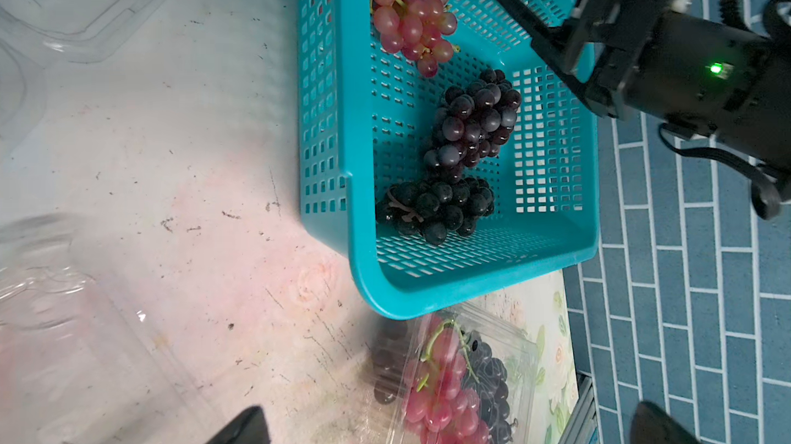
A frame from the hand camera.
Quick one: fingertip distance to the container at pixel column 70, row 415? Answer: Looks like 7.2 inches.
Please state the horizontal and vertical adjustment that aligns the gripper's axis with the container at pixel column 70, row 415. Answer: The gripper should go 6.5 inches left and 2.5 inches down.
